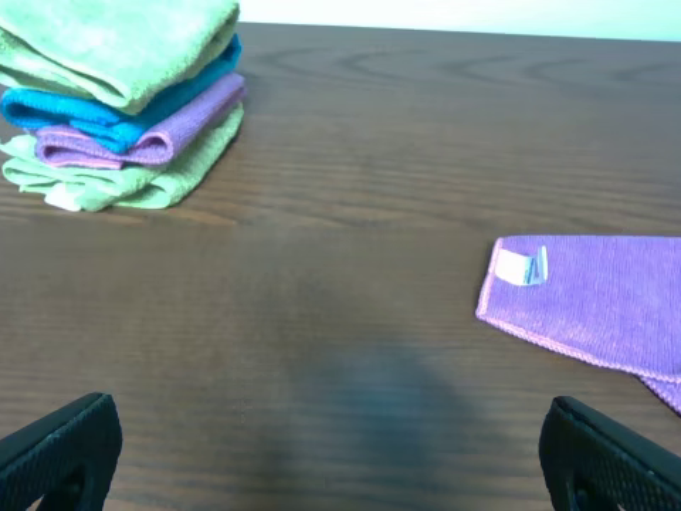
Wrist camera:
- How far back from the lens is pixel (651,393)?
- ~248 millimeters
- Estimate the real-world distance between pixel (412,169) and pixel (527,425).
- ~209 millimeters
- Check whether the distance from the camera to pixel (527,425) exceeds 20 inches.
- no
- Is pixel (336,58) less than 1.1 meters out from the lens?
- yes
